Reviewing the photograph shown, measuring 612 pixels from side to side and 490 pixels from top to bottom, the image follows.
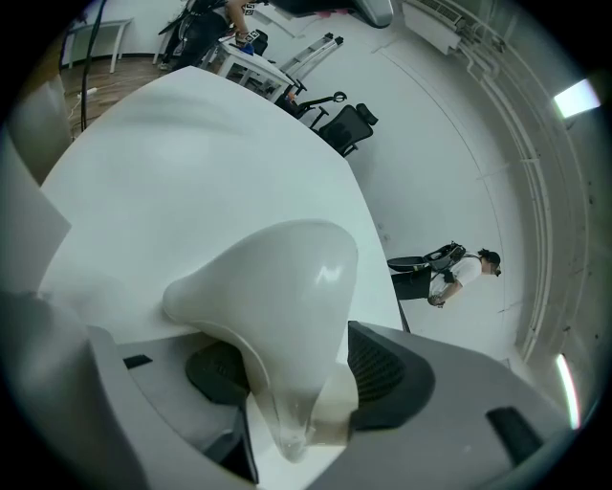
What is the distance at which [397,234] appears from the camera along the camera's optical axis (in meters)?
2.13

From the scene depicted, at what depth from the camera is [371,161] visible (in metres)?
1.95

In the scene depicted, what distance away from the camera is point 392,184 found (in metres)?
1.90

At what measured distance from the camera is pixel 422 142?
1.41m

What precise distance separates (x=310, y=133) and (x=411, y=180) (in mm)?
2130

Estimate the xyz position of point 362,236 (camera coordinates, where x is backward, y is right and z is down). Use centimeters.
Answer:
(-33.8, 14.0, -2.6)

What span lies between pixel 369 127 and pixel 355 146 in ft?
1.44

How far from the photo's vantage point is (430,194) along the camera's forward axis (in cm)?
162.4

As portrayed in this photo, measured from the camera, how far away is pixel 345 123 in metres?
1.50

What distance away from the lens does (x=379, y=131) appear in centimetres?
169.0

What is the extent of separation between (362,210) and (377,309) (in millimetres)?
289

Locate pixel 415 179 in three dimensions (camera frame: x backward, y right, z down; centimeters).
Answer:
(-168.1, 159.8, -99.3)

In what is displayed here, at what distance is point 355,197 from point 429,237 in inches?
89.04

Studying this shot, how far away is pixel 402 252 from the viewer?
2.17 metres

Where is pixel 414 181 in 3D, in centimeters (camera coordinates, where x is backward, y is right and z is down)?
(-170.1, 159.2, -96.9)

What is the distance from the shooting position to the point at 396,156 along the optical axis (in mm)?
1709
